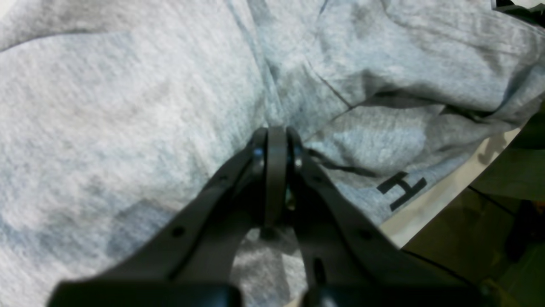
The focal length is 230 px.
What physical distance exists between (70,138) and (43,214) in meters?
0.034

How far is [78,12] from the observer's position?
0.330ft

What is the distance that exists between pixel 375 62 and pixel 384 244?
10.9 cm

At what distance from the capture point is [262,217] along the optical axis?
103 mm

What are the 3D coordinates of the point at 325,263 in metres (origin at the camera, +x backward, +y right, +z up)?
(-0.073, 0.016, -0.034)

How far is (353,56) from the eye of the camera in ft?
0.433

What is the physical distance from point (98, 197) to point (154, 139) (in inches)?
1.35

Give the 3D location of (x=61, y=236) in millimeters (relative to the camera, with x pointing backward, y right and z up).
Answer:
(-99, -94, -35)

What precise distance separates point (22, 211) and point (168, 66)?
0.286 ft

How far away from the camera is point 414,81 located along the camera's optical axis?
13.7 cm

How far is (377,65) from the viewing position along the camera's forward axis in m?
0.132

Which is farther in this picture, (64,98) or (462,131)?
(462,131)

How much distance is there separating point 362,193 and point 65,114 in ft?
0.528

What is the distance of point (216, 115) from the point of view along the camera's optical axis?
115 millimetres

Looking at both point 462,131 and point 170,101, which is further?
point 462,131

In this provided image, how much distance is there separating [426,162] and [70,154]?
0.207m

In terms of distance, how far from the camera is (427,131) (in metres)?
0.159

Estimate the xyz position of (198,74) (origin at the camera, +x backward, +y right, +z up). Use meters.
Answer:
(-0.113, -0.039, 0.040)

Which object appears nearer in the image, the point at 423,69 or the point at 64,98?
the point at 64,98

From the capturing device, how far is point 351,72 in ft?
0.424

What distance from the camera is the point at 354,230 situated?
0.064 m
